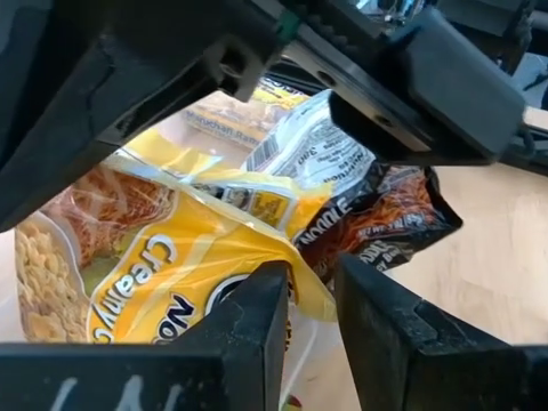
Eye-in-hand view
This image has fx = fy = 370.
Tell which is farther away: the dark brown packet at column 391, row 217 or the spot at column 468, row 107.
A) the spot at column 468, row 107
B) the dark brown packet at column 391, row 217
B
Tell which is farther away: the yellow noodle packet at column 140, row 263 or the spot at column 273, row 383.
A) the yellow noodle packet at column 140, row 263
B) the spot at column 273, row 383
A
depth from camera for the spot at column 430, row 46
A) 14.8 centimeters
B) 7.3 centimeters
B
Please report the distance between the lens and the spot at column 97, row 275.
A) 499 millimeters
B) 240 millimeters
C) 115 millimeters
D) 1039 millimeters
C
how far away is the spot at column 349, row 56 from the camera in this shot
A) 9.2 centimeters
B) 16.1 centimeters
A
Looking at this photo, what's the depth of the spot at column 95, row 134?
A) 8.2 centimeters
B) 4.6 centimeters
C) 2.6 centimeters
A
